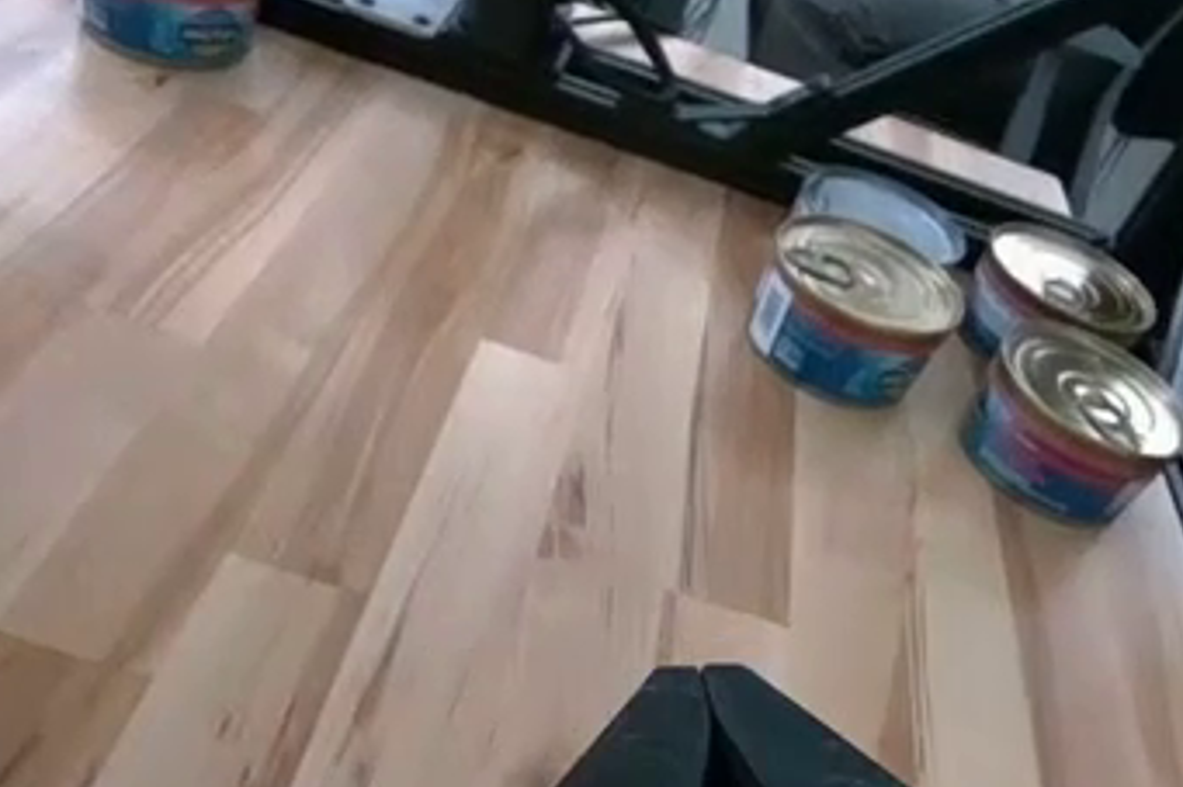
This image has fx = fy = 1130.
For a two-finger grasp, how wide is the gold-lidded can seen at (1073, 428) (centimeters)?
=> roughly 7.6 centimeters
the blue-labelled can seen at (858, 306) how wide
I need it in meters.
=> Best guess: 0.076 meters.
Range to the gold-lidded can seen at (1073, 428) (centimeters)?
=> Looks like 44.5 centimeters.
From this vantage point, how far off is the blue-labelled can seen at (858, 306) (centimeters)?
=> Looks like 46.3 centimeters.
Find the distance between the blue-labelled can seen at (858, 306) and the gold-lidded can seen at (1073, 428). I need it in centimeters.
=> 9.8 centimeters
